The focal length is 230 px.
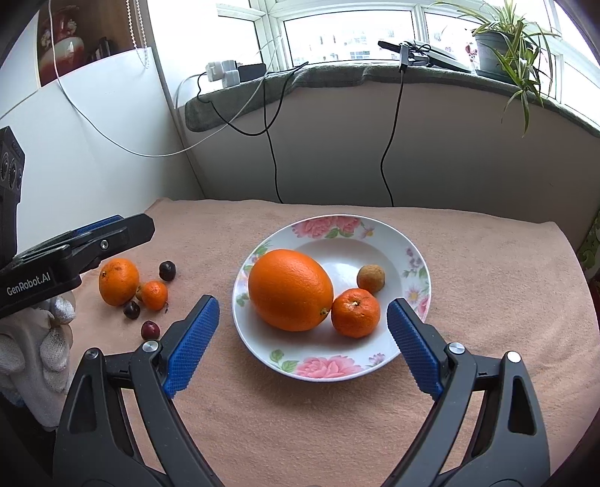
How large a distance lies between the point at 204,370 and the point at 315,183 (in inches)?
15.79

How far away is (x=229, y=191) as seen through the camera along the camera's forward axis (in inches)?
22.69

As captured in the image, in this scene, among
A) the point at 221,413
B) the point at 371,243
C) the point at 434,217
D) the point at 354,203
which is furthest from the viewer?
the point at 354,203

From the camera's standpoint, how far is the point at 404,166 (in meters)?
0.389

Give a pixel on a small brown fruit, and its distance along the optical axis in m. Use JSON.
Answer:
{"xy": [371, 278], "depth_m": 0.196}

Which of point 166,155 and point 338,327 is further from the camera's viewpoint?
point 166,155

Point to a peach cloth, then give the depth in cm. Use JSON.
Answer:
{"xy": [337, 412], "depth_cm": 13.5}

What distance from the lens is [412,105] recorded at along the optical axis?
31.3 cm

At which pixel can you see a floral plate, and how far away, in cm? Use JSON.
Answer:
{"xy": [397, 239], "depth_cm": 22.0}

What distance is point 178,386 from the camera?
0.061 meters

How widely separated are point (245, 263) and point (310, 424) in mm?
165

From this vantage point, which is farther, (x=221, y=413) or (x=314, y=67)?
(x=314, y=67)

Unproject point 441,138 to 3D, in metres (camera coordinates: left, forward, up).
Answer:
(-0.250, 0.329, 0.175)

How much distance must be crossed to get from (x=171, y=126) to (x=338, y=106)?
42.3 centimetres

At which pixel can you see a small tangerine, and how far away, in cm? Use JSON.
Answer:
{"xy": [155, 294], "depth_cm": 23.0}

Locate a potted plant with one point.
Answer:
(503, 48)

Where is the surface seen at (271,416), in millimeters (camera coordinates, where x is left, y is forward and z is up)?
(23, 139, -141)

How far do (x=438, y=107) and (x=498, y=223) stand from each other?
216 mm

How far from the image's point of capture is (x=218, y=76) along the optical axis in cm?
40.2

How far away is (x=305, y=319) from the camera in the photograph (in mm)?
161

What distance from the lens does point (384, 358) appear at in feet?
0.451

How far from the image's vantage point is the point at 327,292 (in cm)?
16.9
